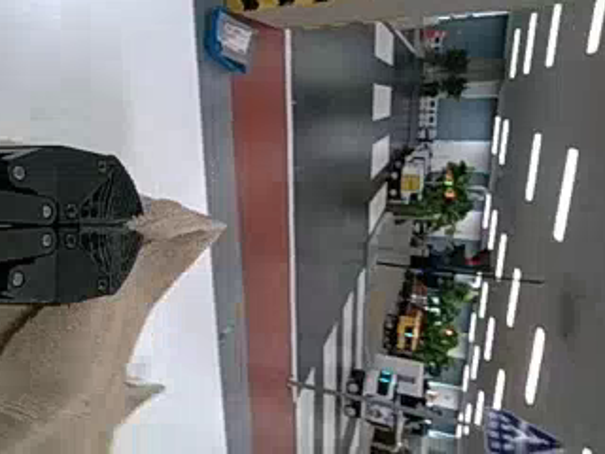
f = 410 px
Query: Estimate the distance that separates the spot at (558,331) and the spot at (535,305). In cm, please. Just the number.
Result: 131.3
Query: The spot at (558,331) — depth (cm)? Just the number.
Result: 555.3
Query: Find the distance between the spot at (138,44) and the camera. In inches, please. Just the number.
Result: 15.9
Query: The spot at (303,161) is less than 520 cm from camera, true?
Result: Yes
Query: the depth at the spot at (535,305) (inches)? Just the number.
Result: 267.7
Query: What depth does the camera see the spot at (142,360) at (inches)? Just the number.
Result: 18.1
